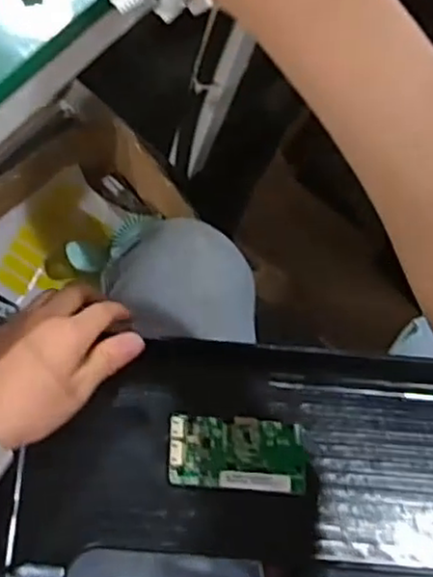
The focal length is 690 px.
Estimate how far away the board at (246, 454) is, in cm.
48.4
